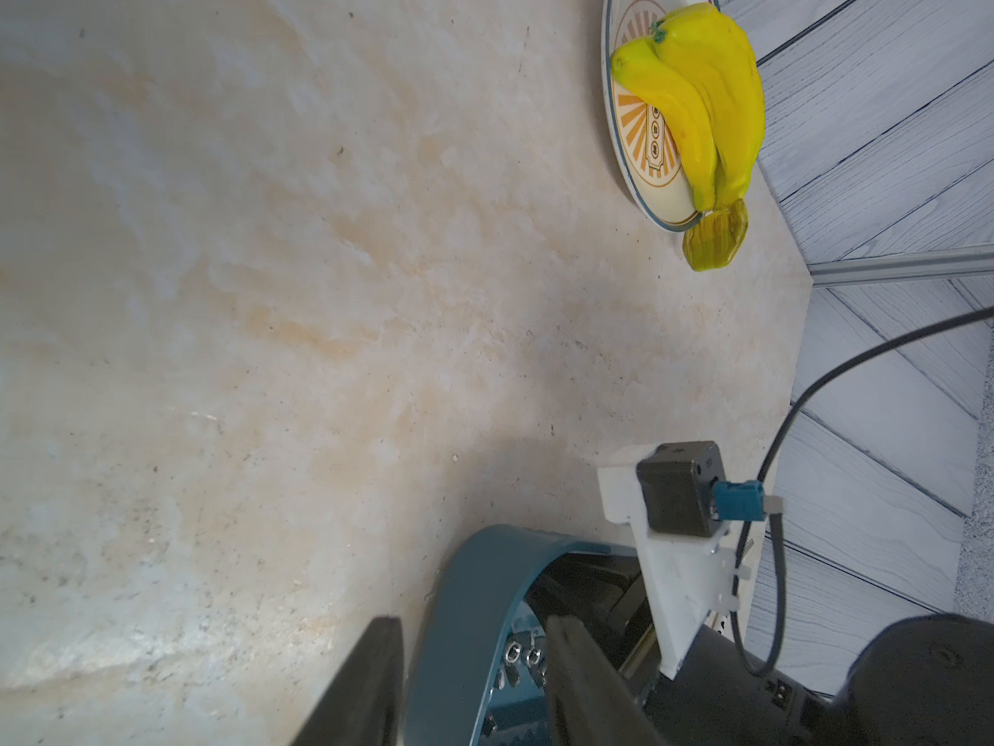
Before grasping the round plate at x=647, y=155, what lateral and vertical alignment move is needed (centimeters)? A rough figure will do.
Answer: right: 15, up: 9
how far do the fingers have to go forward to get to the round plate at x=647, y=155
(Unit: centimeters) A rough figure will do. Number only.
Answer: 32
